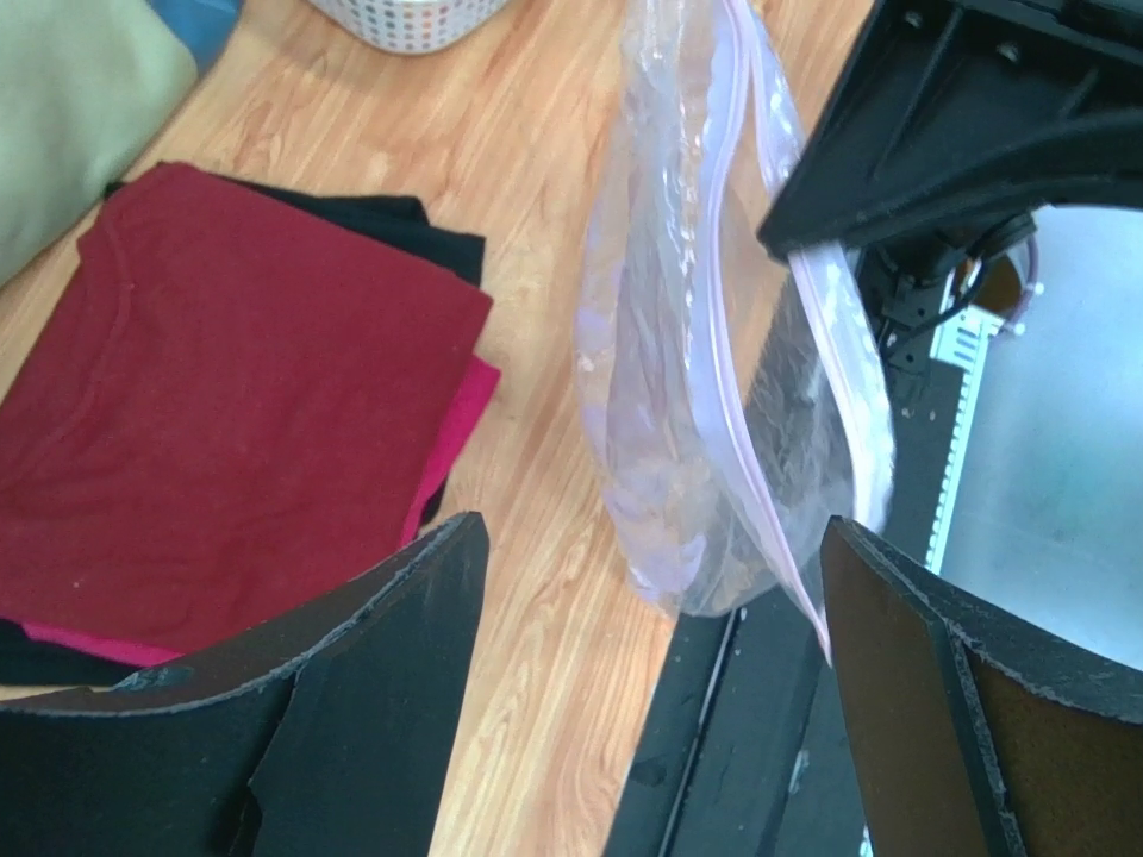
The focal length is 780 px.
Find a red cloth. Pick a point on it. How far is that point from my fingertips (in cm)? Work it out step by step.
Where the fingertips would meet: at (653, 534), depth ≈ 14.9 cm
Red cloth: at (183, 489), depth ≈ 41.1 cm
Forward = object depth - fingertip depth = 41.1 - 14.9 = 26.2 cm
Right of the fingertips ≈ -25.3 cm
Down from the fingertips ≈ 1.0 cm
Distance = √(forward² + right² + down²) = √(26.2² + (-25.3)² + 1.0²) = 36.4 cm
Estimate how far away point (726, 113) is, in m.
0.223
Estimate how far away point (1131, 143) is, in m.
0.184
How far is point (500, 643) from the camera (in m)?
0.467
